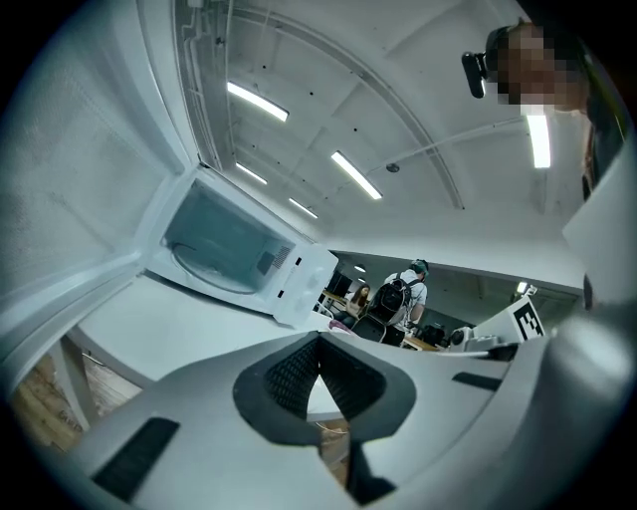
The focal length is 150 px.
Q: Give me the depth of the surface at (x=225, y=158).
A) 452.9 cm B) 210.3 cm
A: A
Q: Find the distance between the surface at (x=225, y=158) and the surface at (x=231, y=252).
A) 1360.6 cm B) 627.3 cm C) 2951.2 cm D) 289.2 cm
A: B
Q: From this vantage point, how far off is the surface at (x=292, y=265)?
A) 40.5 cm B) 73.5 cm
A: A
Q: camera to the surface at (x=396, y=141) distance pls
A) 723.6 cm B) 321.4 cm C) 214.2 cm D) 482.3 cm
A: C
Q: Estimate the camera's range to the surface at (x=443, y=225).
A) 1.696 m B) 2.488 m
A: B
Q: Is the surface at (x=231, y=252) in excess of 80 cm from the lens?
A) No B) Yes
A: A
